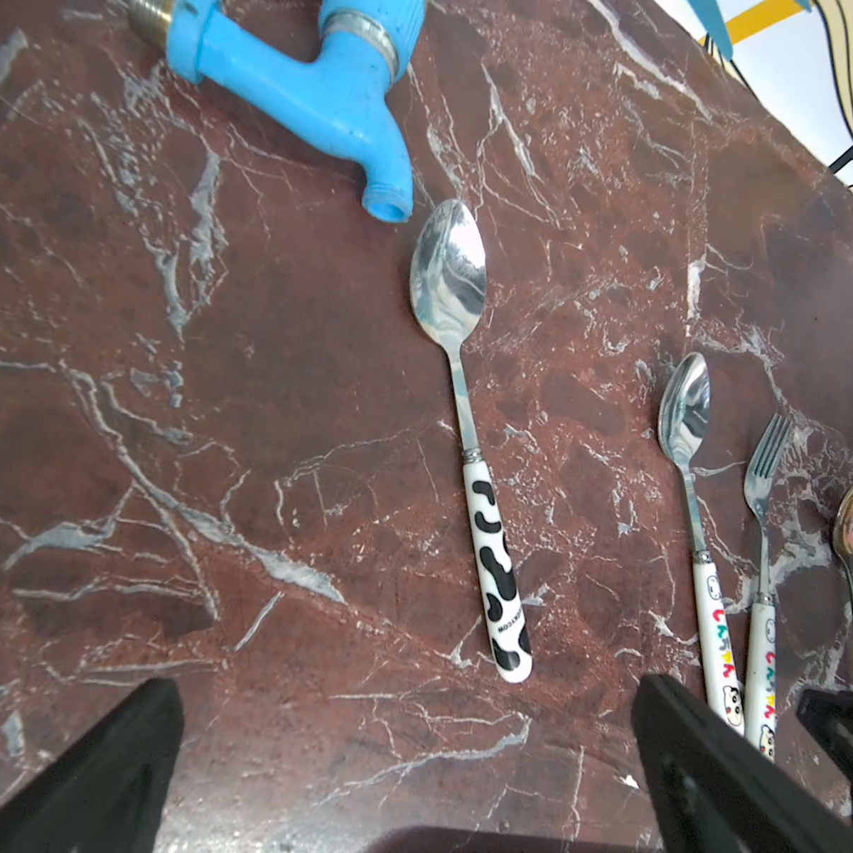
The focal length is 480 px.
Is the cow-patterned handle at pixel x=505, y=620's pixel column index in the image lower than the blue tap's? No.
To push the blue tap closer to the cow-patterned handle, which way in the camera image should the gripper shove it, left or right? Right.
